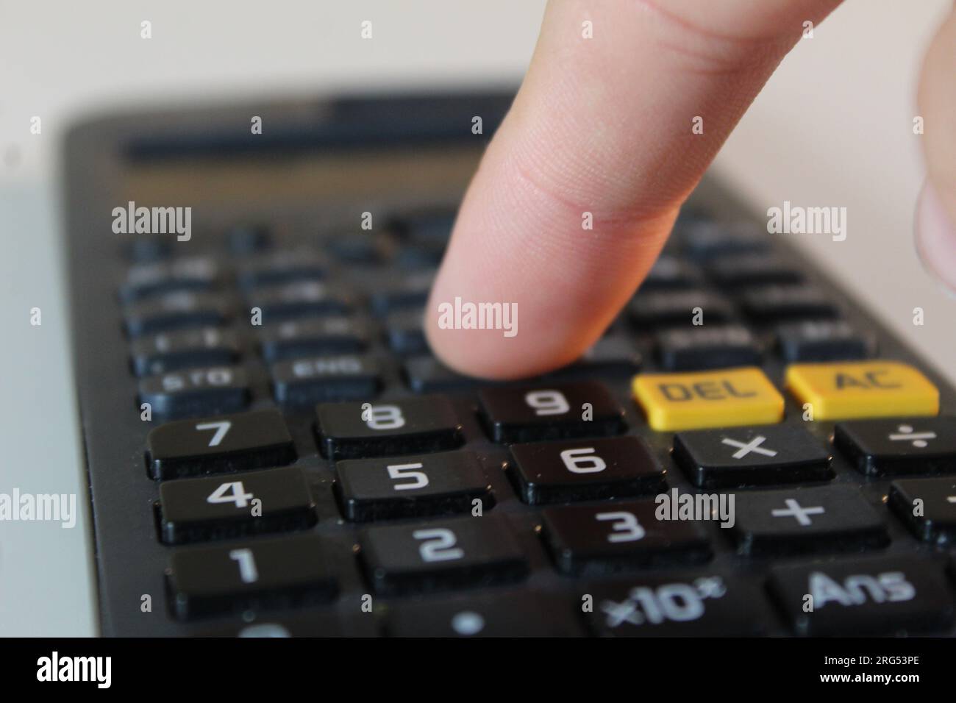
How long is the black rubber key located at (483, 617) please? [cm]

1.2 cm

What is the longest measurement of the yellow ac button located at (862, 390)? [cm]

1.2 cm

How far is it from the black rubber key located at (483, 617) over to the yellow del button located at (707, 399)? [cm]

3.2 cm

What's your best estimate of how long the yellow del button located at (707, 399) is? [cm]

1.1 cm

